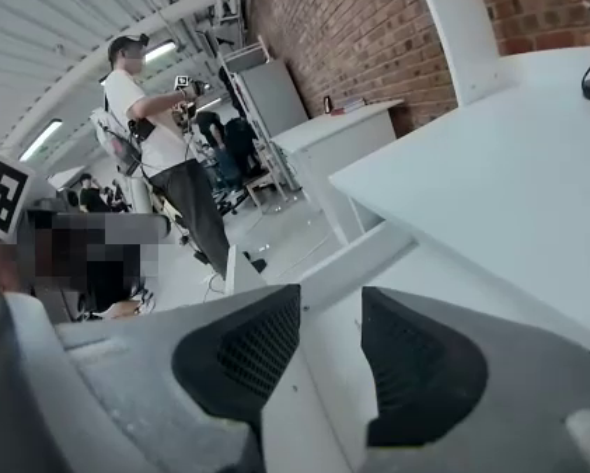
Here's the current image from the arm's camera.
the spot at [178, 58] camera depth - 9.8ft
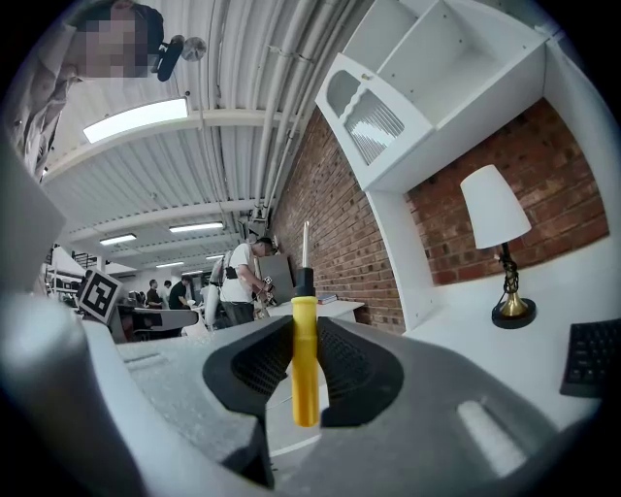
the spot at [203, 219] camera depth - 10.4ft
